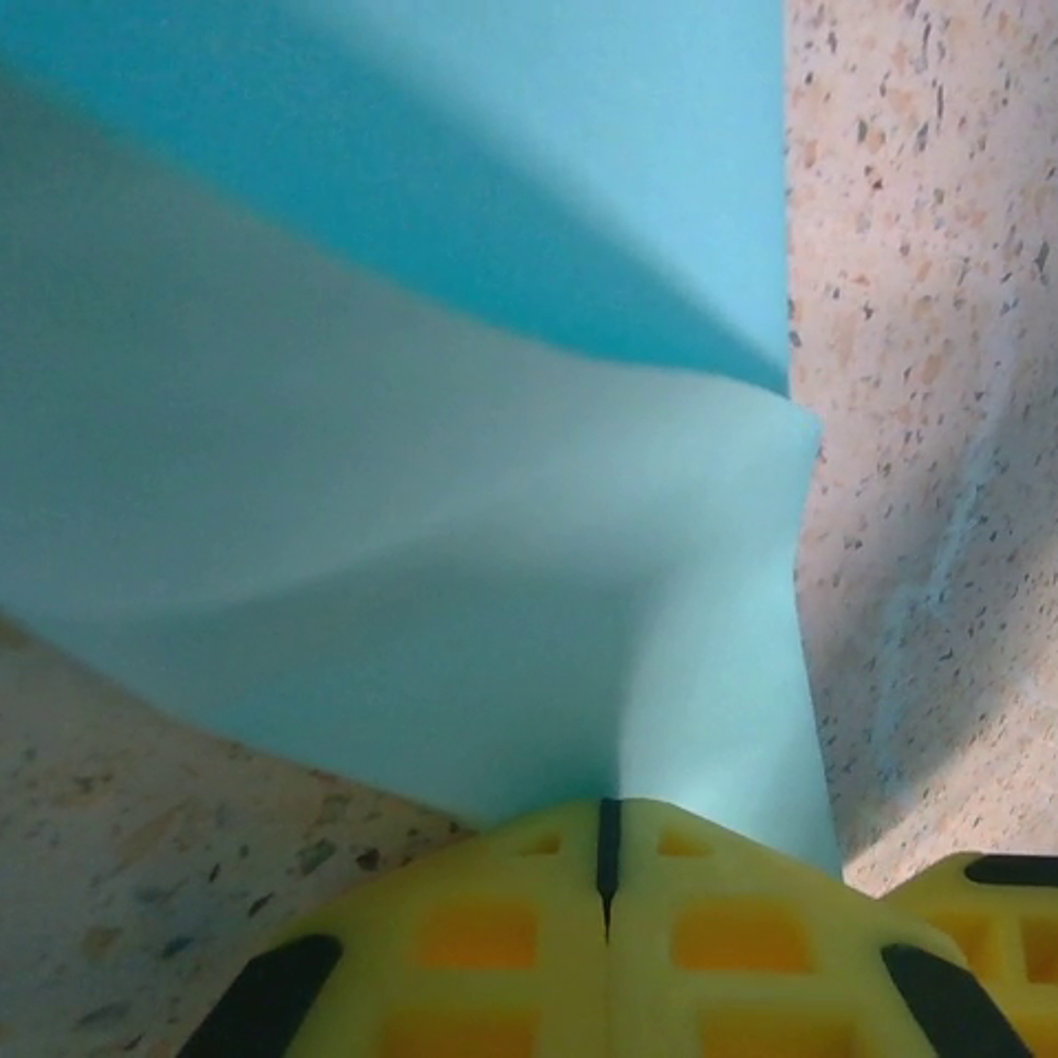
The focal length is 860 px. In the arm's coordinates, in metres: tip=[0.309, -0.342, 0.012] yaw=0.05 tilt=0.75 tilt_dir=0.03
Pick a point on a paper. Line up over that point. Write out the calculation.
Paper: pixel (468, 567)
Going straight down, the gripper lands at: (591, 828)
Error right in the image ≈ -0.013 m
Error up in the image ≈ 0.039 m
Image right, in the arm's axes = (cos(yaw), sin(yaw)) = (cos(0.05), sin(0.05)) = (0.999, 0.050)
Image up, in the arm's axes = (-sin(yaw), cos(yaw)) = (-0.050, 0.999)
Move = error right × image right + error up × image up = -0.013 × (0.999, 0.050) + 0.039 × (-0.050, 0.999) = (-0.015, 0.038) m
New position = tip + move = (0.309, -0.342) + (-0.015, 0.038) = (0.294, -0.304) m
Distance to move = √((-0.015)² + 0.038²) = 0.041 m
Lined up before moving (within 0.02 m)? 0.041 ≥ 0.02, so no
